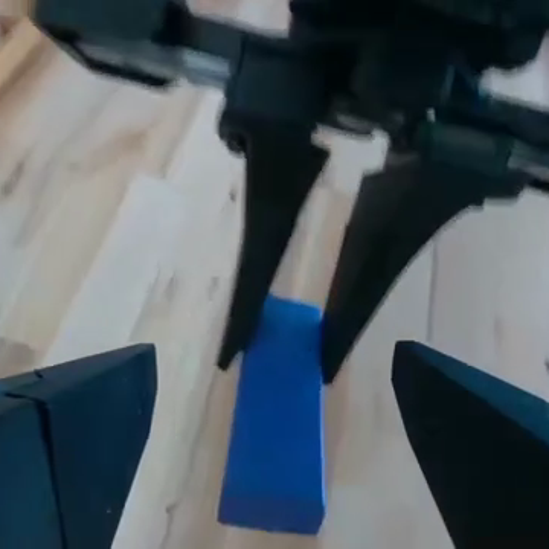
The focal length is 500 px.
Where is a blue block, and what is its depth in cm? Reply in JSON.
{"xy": [273, 490], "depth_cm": 12.3}
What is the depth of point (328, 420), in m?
0.280
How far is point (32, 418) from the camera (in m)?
0.060
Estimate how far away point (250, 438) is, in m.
0.133
